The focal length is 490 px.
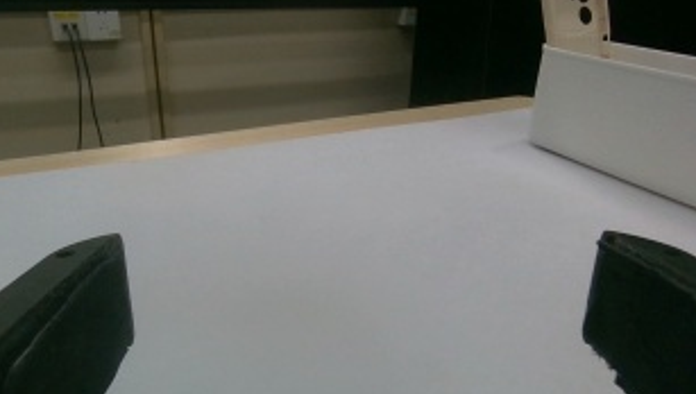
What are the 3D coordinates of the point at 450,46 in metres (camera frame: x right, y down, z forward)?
(0.293, -0.437, 1.481)

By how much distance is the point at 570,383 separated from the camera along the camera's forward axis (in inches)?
8.96

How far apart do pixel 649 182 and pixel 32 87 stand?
1.36 meters

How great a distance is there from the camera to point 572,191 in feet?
1.37

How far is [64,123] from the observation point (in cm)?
130.6

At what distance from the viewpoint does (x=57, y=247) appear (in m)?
0.28

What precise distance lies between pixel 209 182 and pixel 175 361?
182mm

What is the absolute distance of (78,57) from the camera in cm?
126.6

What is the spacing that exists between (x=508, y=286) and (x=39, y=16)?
4.369 ft

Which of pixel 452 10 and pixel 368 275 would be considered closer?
pixel 368 275

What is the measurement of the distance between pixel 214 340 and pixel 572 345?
0.582ft

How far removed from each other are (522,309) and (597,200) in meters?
0.18

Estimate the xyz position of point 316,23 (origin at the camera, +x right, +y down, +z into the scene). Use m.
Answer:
(-0.108, -0.569, 1.645)

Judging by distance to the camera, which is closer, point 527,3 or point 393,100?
point 527,3

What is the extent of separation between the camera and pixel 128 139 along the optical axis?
56.48 inches

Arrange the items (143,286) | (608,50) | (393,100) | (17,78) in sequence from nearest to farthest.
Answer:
(143,286) < (608,50) < (17,78) < (393,100)

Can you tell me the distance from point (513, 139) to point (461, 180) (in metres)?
0.13

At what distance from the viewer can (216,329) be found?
0.23 meters

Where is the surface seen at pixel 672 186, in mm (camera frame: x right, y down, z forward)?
(254, -7, 407)

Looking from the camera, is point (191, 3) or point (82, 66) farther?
point (82, 66)

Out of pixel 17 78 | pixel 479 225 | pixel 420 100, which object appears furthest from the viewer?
pixel 420 100

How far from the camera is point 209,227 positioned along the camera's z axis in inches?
12.45

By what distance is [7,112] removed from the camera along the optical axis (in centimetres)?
122.0
